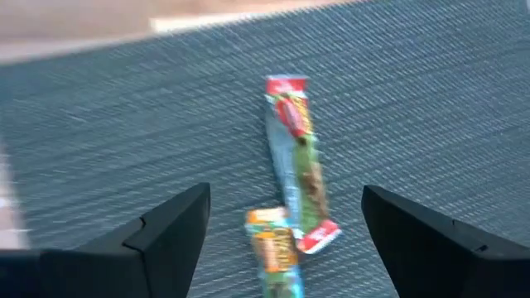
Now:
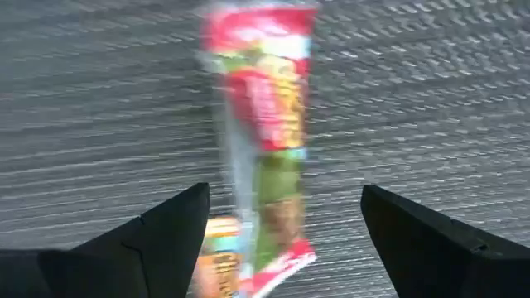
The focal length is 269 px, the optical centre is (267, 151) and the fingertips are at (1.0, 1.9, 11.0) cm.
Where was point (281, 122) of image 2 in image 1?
[302, 121]
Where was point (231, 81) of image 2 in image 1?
[276, 106]
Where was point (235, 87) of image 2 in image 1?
[278, 108]
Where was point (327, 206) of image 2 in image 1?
[345, 190]
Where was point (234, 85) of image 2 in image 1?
[278, 108]
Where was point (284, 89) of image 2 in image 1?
[300, 108]
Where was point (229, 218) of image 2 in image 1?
[279, 207]
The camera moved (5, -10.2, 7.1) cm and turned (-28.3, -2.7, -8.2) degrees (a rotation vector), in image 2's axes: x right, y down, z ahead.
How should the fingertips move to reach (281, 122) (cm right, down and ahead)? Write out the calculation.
Match in image 1: (302, 121)
Lens distortion: small
With the camera's turn undone = (302, 121) rotated by (28.3, 2.7, 8.2) degrees = (339, -27)
Parallax in y = -27 - 122 = -149 px
Pixels from centre = -27 - 151 = -178 px
Depth = (focal length × move down - pixels from centre × move ahead) / parallax = (269 × (-10.2) - (-178) × 7.1) / (-149) = (-2743.8 - (-1263.8)) / (-149) = -1480 / (-149) = 9.9 cm
Right of the camera = (x - centre x) × depth / focal length = (281 - 267) × 9.9 / 269 = 0.5 cm
Down from the camera = (y - centre y) × depth / focal length = (122 - 151) × 9.9 / 269 = -1.1 cm
Offset = (right, down, depth) - fingertips = (0.5, -1.1, 9.9) - (1.0, 1.9, 11.0) = (-0.5, -3.0, -1.1) cm
Would the fingertips close on that exact spot? no
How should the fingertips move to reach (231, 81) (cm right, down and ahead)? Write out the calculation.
Match in image 1: (276, 106)
Lens distortion: small
With the camera's turn undone = (276, 106) rotated by (28.3, 2.7, 8.2) degrees = (312, -54)
Parallax in y = -54 - 81 = -135 px
Pixels from centre = -54 - 151 = -205 px
Depth = (focal length × move down - pixels from centre × move ahead) / parallax = (269 × (-10.2) - (-205) × 7.1) / (-135) = (-2743.8 - (-1455.5)) / (-135) = -1288.3 / (-135) = 9.5 cm
Right of the camera = (x - centre x) × depth / focal length = (231 - 267) × 9.5 / 269 = -1.3 cm
Down from the camera = (y - centre y) × depth / focal length = (81 - 151) × 9.5 / 269 = -2.5 cm
Offset = (right, down, depth) - fingertips = (-1.3, -2.5, 9.5) - (1.0, 1.9, 11.0) = (-2.3, -4.4, -1.5) cm
Would the fingertips close on that exact spot? no
